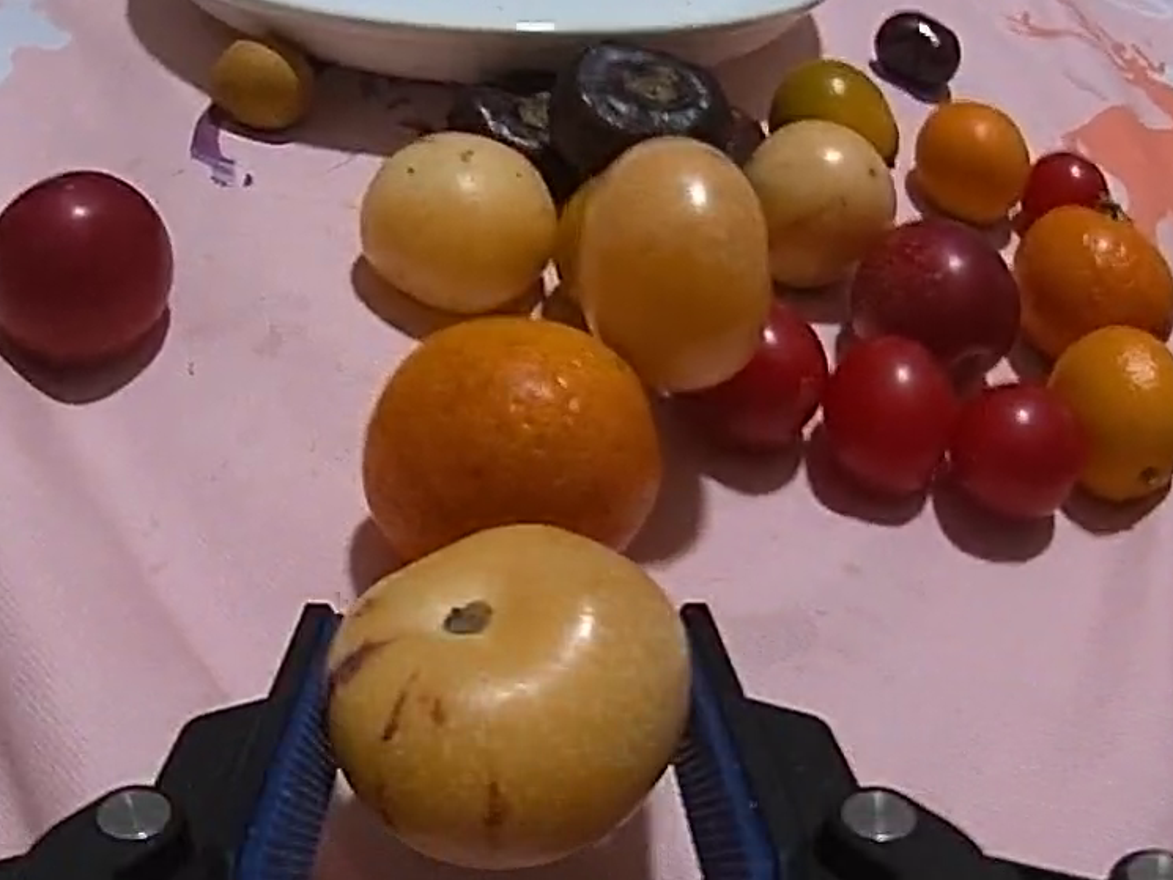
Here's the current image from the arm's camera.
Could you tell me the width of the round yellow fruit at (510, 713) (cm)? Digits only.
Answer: 3.8
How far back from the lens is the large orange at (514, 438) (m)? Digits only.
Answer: 0.140
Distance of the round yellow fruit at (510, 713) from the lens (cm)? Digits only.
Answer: 9.1
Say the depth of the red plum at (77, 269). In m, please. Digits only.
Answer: 0.178
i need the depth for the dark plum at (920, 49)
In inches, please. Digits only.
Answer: 12.2
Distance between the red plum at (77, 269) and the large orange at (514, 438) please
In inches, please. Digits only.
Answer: 3.9
